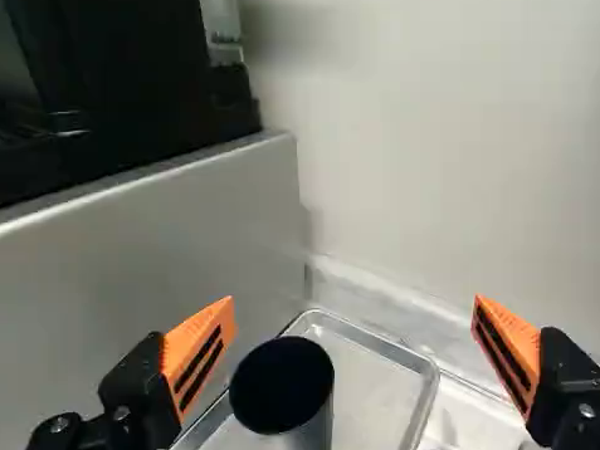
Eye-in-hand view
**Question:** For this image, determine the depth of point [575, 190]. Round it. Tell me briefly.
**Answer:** Approximately 27 centimetres.

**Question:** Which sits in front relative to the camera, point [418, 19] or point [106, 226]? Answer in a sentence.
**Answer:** The closer one is point [106, 226].

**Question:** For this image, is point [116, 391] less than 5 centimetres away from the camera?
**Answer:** no

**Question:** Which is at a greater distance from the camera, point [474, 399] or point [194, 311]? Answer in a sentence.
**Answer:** It's point [474, 399].

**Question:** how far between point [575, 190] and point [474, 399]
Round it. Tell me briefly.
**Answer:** About 30 centimetres.

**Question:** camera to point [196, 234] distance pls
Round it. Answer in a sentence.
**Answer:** It's about 30 centimetres away.

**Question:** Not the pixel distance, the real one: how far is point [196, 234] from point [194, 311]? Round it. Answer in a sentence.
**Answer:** I get 8 centimetres.

